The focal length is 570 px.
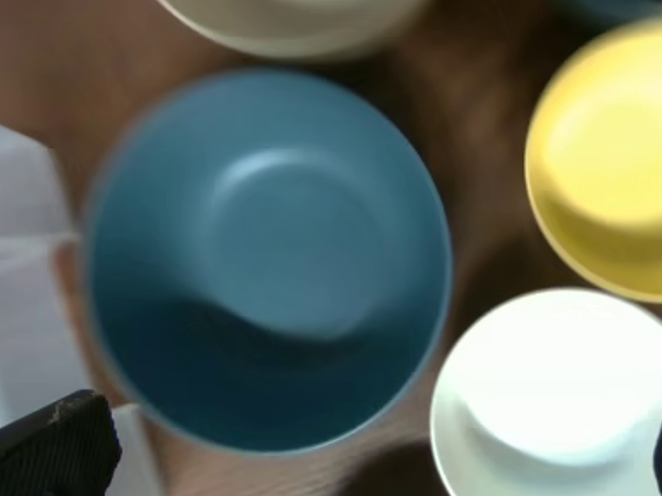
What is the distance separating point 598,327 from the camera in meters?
0.264

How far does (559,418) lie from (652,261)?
9.1 cm

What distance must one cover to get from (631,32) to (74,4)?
30.9 centimetres

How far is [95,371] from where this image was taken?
1.110ft

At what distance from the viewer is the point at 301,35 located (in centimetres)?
31.4

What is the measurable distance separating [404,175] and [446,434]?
0.123m

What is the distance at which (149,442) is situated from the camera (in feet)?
1.087

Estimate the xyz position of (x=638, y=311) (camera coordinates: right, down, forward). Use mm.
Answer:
(137, 28, 241)

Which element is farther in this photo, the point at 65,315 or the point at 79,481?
the point at 65,315

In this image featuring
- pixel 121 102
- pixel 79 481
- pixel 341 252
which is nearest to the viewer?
pixel 79 481

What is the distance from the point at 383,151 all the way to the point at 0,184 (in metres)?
0.199

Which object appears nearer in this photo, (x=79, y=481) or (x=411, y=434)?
(x=79, y=481)

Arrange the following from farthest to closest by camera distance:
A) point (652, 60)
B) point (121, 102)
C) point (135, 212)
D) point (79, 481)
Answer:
point (121, 102) > point (135, 212) > point (652, 60) > point (79, 481)

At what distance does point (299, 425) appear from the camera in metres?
0.264

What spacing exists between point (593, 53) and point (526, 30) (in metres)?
0.062

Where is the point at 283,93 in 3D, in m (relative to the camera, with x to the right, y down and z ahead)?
(-0.021, -0.070, 0.259)

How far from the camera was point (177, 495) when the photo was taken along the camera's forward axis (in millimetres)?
328

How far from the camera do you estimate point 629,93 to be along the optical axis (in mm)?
268

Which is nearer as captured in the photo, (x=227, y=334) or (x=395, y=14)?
(x=395, y=14)

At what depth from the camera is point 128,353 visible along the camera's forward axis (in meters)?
0.274

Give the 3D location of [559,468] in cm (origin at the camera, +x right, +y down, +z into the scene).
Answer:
(11.7, 11.3, 28.1)

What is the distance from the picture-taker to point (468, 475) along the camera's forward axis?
0.272 metres

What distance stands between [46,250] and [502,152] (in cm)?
25.8
